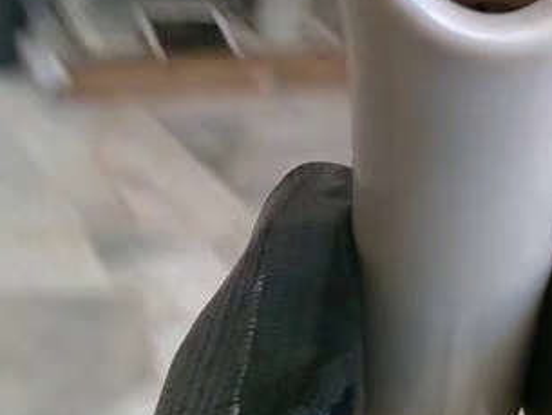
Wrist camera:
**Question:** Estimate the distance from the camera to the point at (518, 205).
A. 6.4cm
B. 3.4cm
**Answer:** A

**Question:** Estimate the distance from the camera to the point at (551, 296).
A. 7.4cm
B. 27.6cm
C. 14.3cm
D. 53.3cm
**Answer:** A

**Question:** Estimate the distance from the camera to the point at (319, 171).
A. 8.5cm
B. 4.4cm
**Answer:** A

